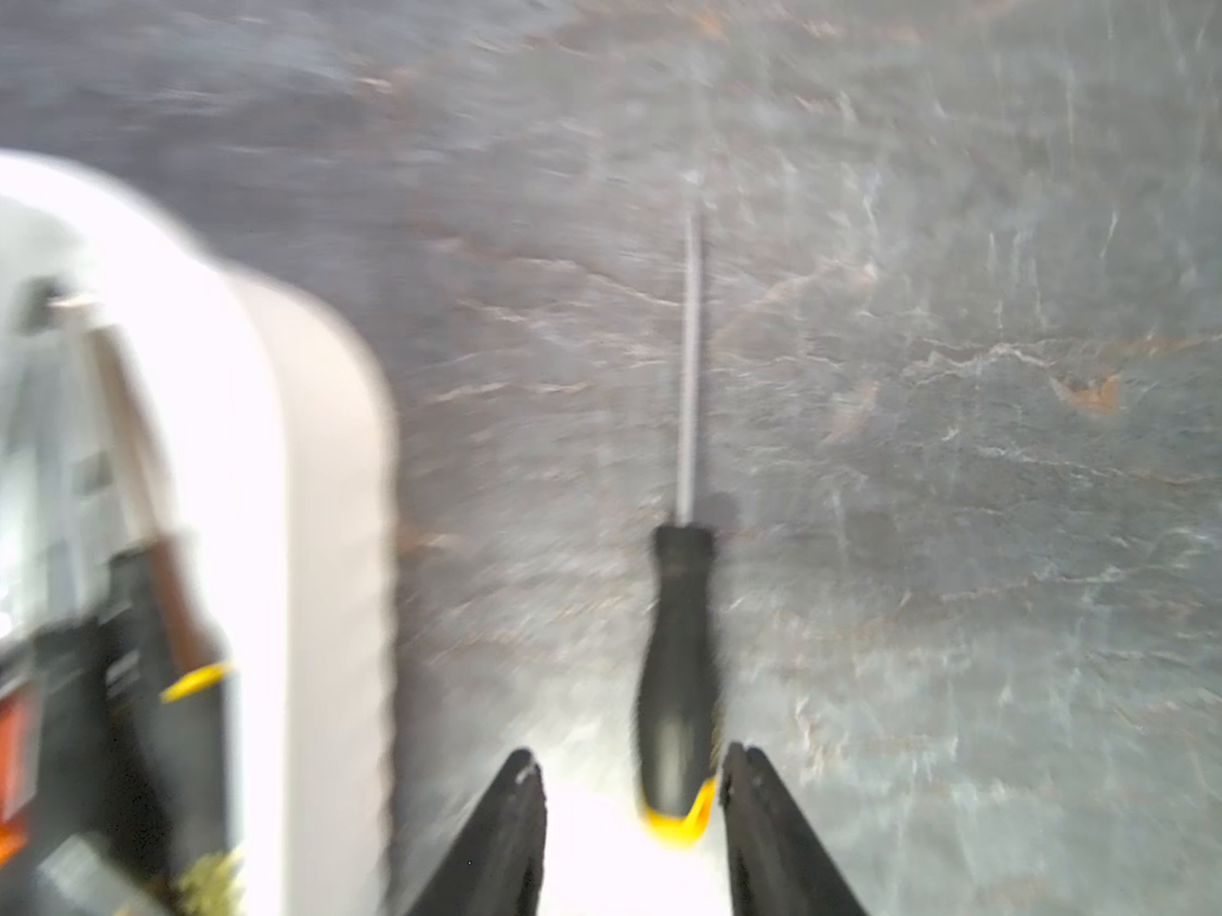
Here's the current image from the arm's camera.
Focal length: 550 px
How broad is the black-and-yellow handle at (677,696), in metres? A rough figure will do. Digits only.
0.02
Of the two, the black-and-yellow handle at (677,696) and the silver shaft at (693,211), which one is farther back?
silver shaft
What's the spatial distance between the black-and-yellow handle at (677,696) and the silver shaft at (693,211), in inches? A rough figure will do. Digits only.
6
